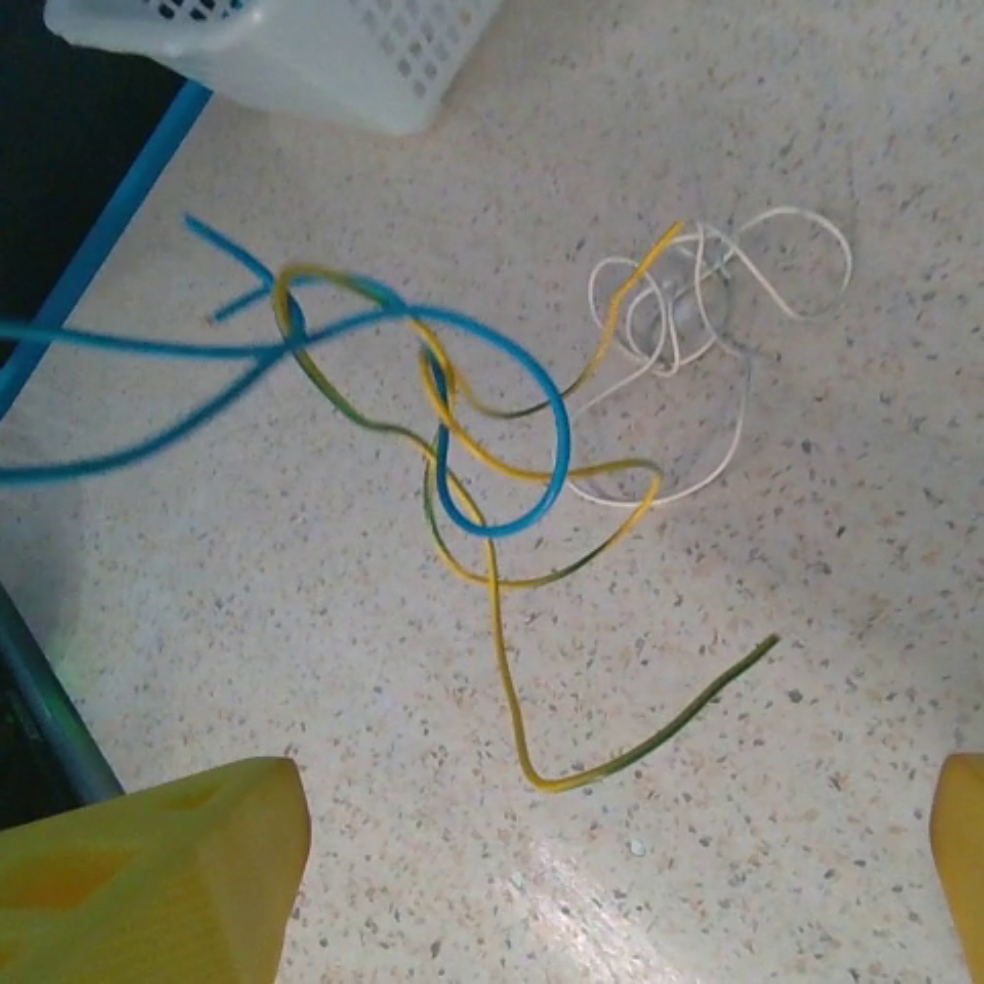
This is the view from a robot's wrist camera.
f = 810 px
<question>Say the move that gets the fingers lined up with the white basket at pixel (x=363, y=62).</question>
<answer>Left 109 millimeters, then up 90 millimeters.</answer>
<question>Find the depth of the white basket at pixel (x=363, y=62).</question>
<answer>350 millimeters.</answer>
